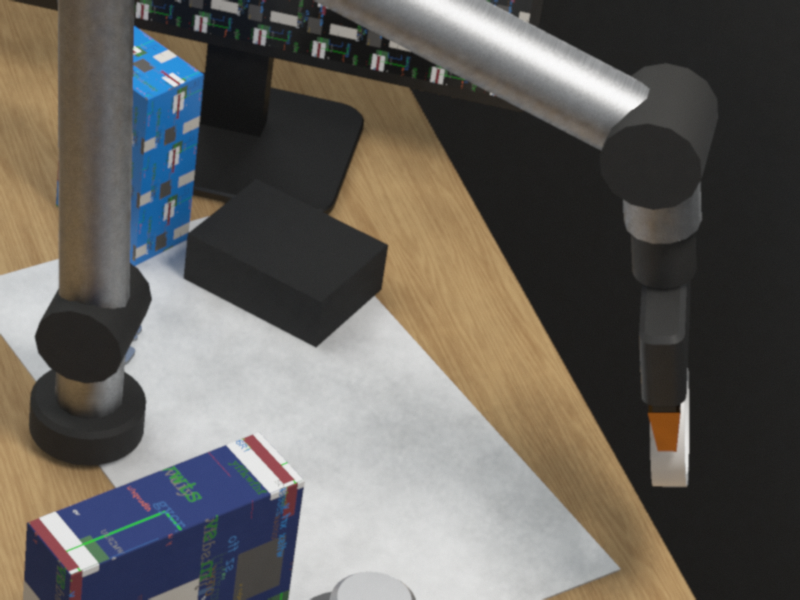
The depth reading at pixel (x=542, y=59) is 6 feet.
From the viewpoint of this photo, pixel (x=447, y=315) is 7 feet away.
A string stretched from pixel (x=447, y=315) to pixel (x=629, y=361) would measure 2 feet.
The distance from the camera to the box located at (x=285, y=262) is 7 feet.
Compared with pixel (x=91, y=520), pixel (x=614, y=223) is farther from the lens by 3 feet.
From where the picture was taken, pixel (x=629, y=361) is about 9 feet away.
